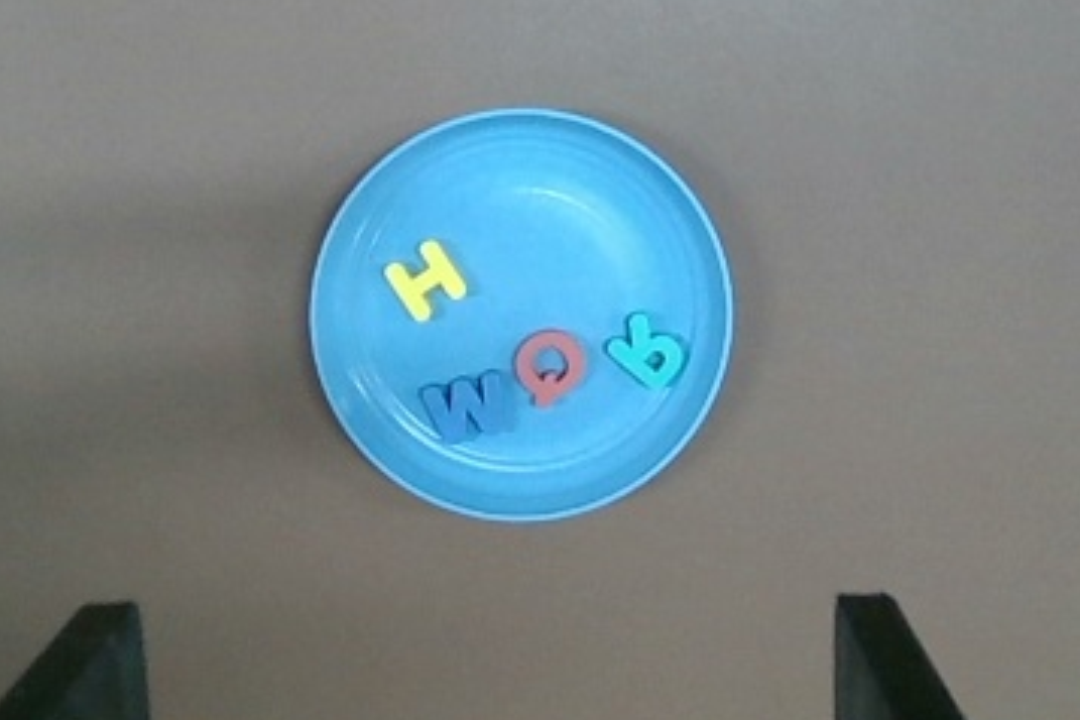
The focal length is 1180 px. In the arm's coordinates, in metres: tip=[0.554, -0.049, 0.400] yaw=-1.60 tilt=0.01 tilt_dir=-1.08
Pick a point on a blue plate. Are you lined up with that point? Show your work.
Blue plate: pixel (564, 198)
Spot straight below the gripper: (533, 218)
Offset right in the picture: about 0.015 m
Offset up in the picture: about 0.009 m
Picture right, in the arm's axes = (cos(yaw), sin(yaw)) = (cos(-1.60), sin(-1.60)) = (-0.029, -1.000)
Picture up, in the arm's axes = (-sin(yaw), cos(yaw)) = (1.000, -0.029)
Move = offset right * picture right + offset up * picture up = 0.015 * (-0.029, -1.000) + 0.009 * (1.000, -0.029) = (0.009, -0.015) m
Goal = tip + move = (0.554, -0.049) + (0.009, -0.015) = (0.563, -0.064) m
Distance to move = sqrt(0.009^2 + (-0.015)^2) = 0.017 m
Lined up (within 0.02 m)? 0.017 < 0.02, so yes
